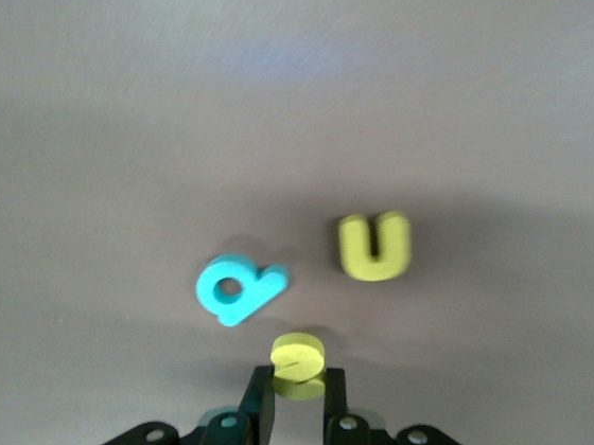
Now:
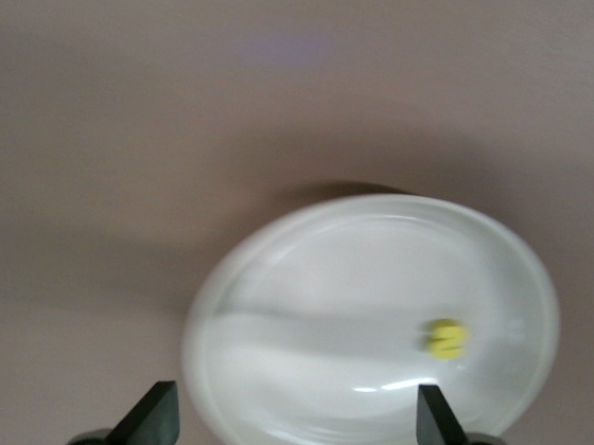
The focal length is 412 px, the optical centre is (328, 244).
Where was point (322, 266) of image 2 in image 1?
out of view
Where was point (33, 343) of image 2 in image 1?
[473, 341]
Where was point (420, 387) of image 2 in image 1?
on the gripper
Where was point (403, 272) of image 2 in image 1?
out of view
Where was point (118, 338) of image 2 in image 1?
[591, 335]
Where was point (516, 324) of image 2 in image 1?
out of view
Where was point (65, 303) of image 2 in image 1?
[542, 280]
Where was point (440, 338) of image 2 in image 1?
out of view
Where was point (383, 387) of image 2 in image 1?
out of view
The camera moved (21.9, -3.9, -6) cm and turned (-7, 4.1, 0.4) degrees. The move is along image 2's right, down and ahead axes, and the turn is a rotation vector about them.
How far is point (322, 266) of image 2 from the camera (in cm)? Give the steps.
Same point in image 1: out of view, so can't triangulate
Estimated depth ≈ 22.0 cm
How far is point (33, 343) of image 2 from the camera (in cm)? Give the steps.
Same point in image 1: (473, 341)
Lens distortion: small
With the camera's turn undone = (473, 341) rotated by (7, -4.1, -0.4) degrees = (438, 287)
Disparity in x = 438 - 33 = 405 px
Pixels from centre = 438 - 328 = 110 px
Depth = (focal length * move right - pixels from centre * move ahead) / disparity = (412 * 21.9 - 110 * (-6)) / 405 = (9022.8 - (-660)) / 405 = 9682.8 / 405 = 23.9 cm
